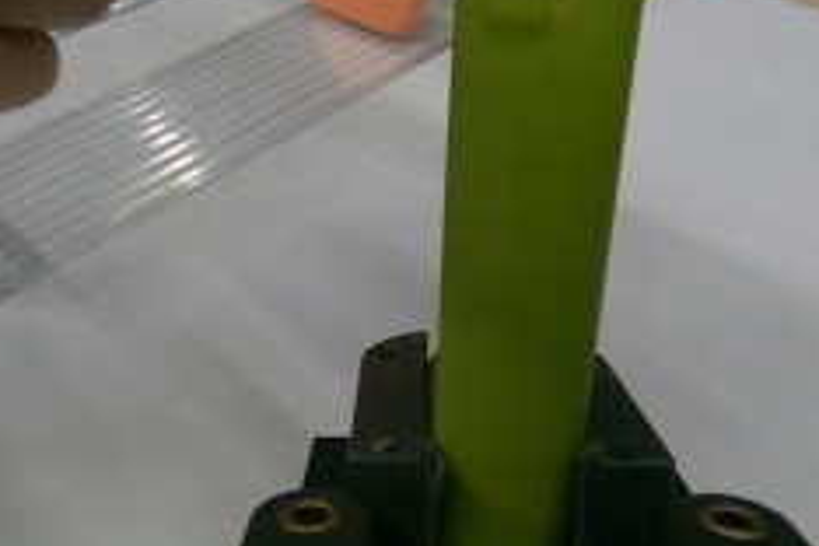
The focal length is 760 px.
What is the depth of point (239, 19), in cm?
39.5
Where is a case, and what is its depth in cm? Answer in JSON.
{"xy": [537, 183], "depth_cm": 6.8}
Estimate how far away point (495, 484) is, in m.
0.077
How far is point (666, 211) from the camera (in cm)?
26.1
